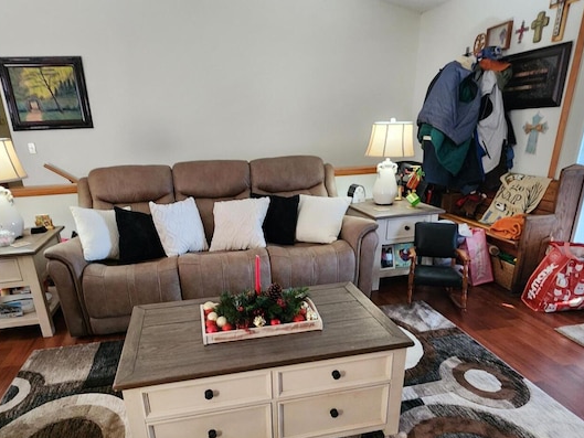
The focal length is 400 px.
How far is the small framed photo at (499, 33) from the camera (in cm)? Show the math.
Edges: (505, 21), (504, 51)
Real size ≈ 23.6 cm
Size in pixels = √((505 − 504)² + (51 − 21)²) = 30 px
Distance from the camera = focal length × real size ÷ size in pixels = 400 × 23.6 ÷ 30 = 314.7 cm
